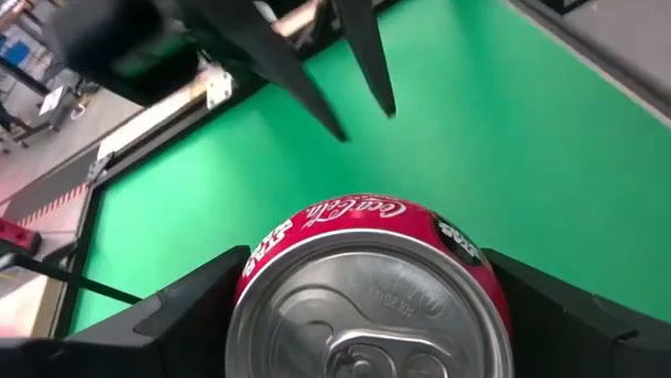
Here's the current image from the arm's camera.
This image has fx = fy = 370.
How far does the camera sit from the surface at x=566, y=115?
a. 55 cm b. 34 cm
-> b.
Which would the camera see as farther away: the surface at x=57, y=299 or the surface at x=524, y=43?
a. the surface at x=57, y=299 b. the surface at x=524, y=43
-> b.
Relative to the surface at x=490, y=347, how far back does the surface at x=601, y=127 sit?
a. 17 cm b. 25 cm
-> b.
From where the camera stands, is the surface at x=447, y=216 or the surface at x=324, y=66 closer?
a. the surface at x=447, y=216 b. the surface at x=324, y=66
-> a.
